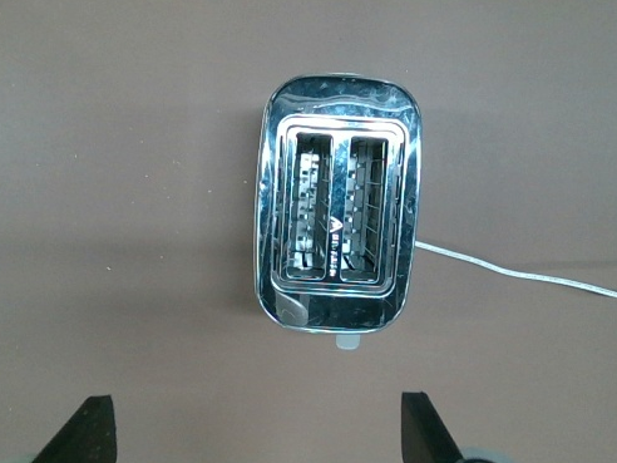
Distance of the surface at [237, 151] from the lens?
(A) 99.9 cm (B) 63.2 cm
(B)

what is distance of the surface at [52, 6] to the camera
(A) 60.5 cm (B) 14.3 cm (C) 29.5 cm (D) 7.0 cm
(A)

What depth would a depth sensor at the camera report for the surface at [63, 380]?
(A) 66.5 cm (B) 434.1 cm (C) 232.3 cm (D) 124.3 cm
(A)

Between the surface at [237, 151] and the surface at [193, 346], what's the distance?
(A) 27.4 cm (B) 13.8 cm (C) 54.3 cm (D) 107.8 cm
(A)

distance the surface at [554, 326] and the surface at [539, 14]
(A) 25.2 cm (B) 41.2 cm
(B)

